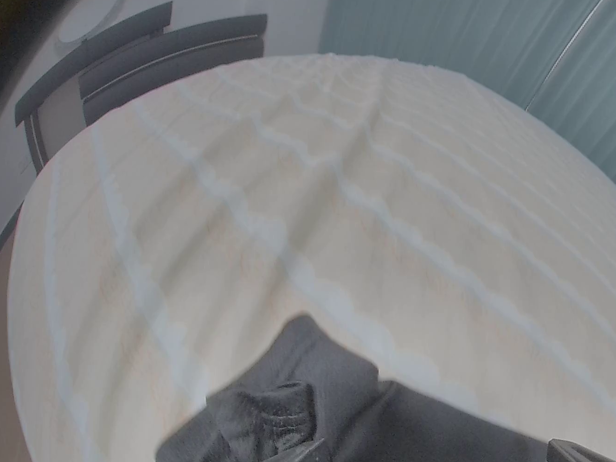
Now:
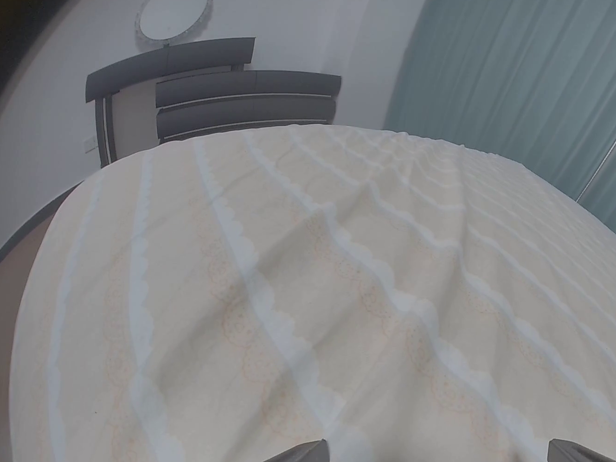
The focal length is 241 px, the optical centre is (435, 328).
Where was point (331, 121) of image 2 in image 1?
[261, 60]
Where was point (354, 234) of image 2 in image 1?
[276, 130]
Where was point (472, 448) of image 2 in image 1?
[363, 241]
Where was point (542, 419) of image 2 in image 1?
[433, 231]
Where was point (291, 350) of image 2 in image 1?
[228, 197]
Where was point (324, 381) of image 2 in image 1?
[251, 209]
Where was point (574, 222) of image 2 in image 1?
[510, 122]
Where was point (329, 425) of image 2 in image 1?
[252, 230]
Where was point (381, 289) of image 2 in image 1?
[297, 157]
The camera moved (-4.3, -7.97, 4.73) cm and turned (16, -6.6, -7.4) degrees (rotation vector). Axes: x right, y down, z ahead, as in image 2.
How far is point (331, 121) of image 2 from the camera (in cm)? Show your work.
In image 1: (261, 60)
Lens distortion: too large to triangulate
Estimated depth ≈ 134.0 cm
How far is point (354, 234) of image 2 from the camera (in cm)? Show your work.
In image 1: (276, 130)
Lens distortion: too large to triangulate
Estimated depth ≈ 18.7 cm
